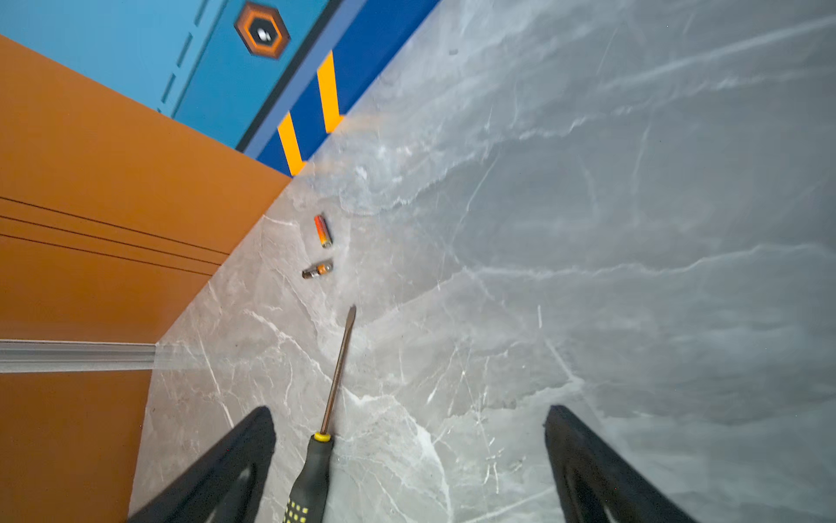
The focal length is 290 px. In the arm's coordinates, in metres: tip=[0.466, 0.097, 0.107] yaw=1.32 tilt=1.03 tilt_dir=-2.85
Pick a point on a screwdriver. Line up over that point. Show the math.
Screwdriver: at (309, 493)
Spot straight below the gripper: (516, 398)
Error right in the picture ≈ -0.167 m
Error up in the picture ≈ -0.069 m
Picture right, in the arm's axes = (cos(yaw), sin(yaw)) = (cos(1.32), sin(1.32)) = (0.248, 0.969)
Picture up, in the arm's axes = (-sin(yaw), cos(yaw)) = (-0.969, 0.248)
Move = error right × picture right + error up × picture up = -0.167 × (0.248, 0.969) + (-0.069) × (-0.969, 0.248) = (0.025, -0.179) m
New position = tip + move = (0.466, 0.097) + (0.025, -0.179) = (0.491, -0.082) m
Length of the move = √(0.025² + (-0.179)²) = 0.181 m
Lined up to begin with (within 0.02 m)? 0.181 ≥ 0.02, so no
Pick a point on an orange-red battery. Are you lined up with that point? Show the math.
Orange-red battery: at (320, 220)
Spot straight below the gripper: (516, 398)
Error right in the picture ≈ -0.194 m
Error up in the picture ≈ 0.161 m
Picture right, in the arm's axes = (cos(yaw), sin(yaw)) = (cos(1.32), sin(1.32)) = (0.248, 0.969)
Picture up, in the arm's axes = (-sin(yaw), cos(yaw)) = (-0.969, 0.248)
Move = error right × picture right + error up × picture up = -0.194 × (0.248, 0.969) + 0.161 × (-0.969, 0.248) = (-0.204, -0.148) m
New position = tip + move = (0.466, 0.097) + (-0.204, -0.148) = (0.262, -0.051) m
Length of the move = √((-0.204)² + (-0.148)²) = 0.252 m
Lined up (within 0.02 m)? 0.252 ≥ 0.02, so no
